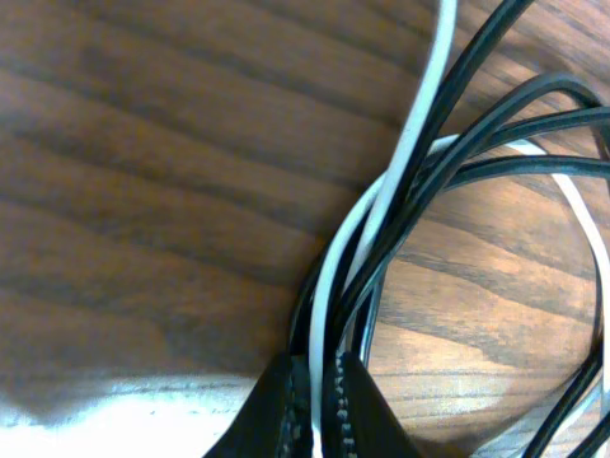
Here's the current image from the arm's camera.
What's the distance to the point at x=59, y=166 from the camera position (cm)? 7.1 cm.
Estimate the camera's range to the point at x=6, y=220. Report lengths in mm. 71 mm.
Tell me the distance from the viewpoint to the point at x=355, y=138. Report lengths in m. 0.089 m.
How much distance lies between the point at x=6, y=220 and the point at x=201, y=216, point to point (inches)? 1.3 in.
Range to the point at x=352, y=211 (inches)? 3.6 in.
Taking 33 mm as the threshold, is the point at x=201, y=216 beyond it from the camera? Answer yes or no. Yes.
